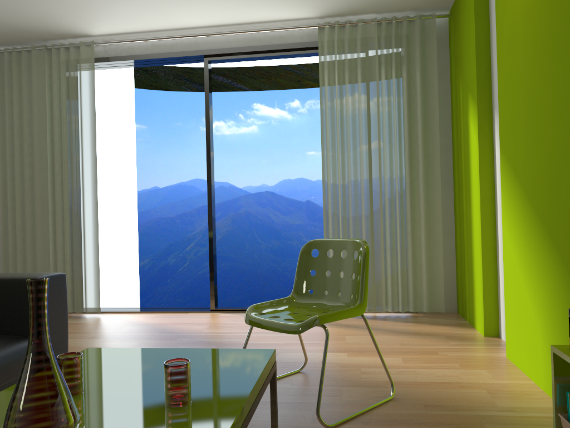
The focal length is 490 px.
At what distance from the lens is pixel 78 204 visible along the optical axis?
4.70 metres

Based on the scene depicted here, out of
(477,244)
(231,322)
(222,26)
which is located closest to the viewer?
(477,244)

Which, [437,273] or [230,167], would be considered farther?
[230,167]

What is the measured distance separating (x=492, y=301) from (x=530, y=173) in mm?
1296

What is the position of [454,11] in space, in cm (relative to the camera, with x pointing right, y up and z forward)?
(141, 169, 412)

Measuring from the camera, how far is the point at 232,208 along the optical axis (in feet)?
35.6

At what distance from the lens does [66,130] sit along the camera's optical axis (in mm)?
4724

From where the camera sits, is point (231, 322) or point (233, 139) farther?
point (233, 139)

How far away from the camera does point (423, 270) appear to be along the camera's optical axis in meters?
4.26

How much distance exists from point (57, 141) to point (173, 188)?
5945 mm

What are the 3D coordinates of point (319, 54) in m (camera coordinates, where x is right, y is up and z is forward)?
(0.30, 1.41, 4.39)

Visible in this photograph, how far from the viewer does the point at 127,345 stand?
3.51 metres

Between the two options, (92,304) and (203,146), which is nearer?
(92,304)

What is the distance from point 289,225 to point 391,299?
658cm

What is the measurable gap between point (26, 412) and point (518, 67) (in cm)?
266

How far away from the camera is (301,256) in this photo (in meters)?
2.68

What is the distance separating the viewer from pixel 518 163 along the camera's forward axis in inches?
105

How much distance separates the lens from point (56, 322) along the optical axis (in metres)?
2.51

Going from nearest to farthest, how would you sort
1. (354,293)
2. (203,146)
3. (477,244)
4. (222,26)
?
(354,293)
(477,244)
(222,26)
(203,146)

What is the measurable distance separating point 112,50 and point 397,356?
3.84 metres

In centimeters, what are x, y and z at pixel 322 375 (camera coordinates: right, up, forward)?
(16, -68, 207)

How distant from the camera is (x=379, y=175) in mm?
4296

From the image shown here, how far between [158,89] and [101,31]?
244 inches
